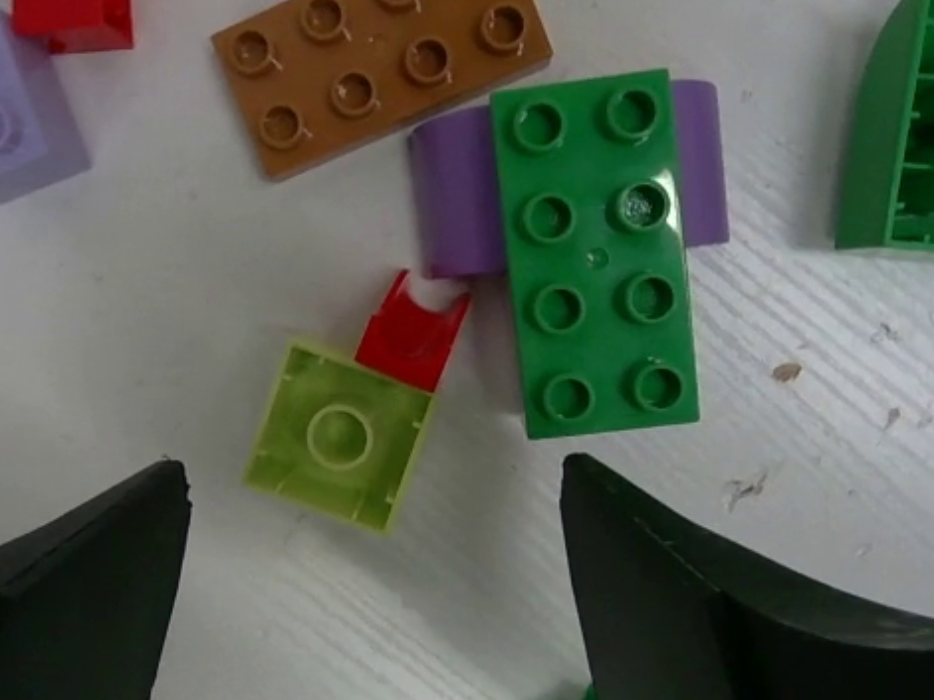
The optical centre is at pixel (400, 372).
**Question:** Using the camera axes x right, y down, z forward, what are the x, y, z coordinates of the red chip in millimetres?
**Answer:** [3, -9, 155]

